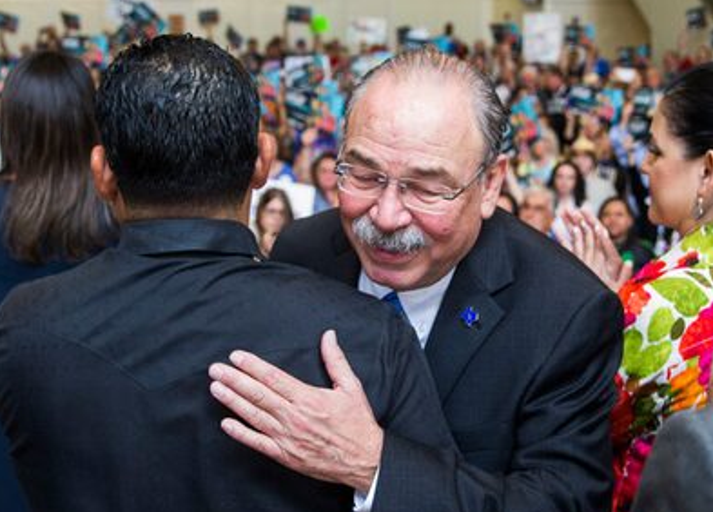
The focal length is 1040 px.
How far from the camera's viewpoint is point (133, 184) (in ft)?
4.63

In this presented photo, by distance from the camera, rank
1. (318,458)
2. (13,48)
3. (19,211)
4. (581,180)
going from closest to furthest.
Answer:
(318,458), (19,211), (581,180), (13,48)

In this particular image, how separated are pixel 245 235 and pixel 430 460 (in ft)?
1.31

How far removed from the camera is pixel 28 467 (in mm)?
1436

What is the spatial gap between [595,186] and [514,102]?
3449 mm

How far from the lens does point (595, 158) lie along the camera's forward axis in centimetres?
779

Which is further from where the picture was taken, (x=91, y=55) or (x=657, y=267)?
(x=91, y=55)

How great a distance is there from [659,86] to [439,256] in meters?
10.5

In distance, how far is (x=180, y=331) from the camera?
1322 mm

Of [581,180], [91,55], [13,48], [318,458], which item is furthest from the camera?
[13,48]

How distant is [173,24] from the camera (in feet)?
52.1

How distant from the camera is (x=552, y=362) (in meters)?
1.63

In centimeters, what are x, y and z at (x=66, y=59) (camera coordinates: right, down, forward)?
(-77, -52, 277)

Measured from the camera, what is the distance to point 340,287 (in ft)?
4.57

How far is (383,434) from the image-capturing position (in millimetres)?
1337

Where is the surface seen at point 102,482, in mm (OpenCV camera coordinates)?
(-334, 297, 1362)

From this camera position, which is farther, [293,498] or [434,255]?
[434,255]

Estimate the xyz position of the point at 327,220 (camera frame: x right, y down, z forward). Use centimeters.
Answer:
(-6, -7, 211)

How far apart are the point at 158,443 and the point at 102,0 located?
18.3 m

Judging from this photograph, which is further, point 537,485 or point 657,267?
point 657,267

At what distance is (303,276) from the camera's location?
4.54 feet

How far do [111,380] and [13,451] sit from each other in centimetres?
25

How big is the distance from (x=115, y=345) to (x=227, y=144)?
12.1 inches
